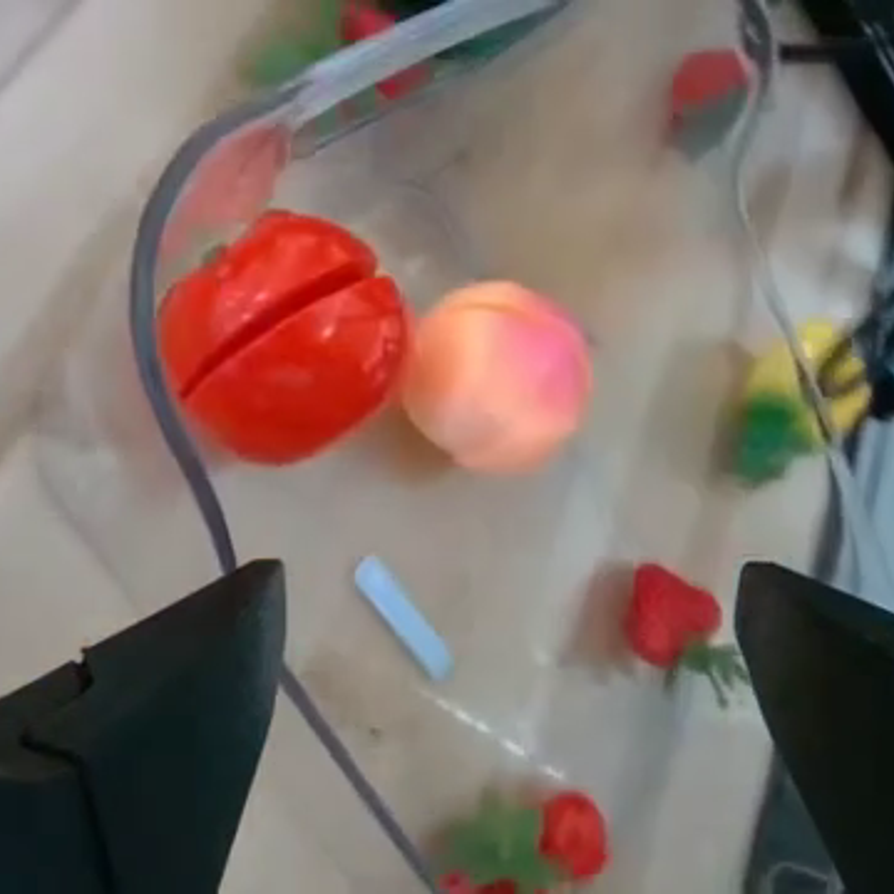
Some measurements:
gap fingertips the red tomato near (281, 336) (mm) = 75
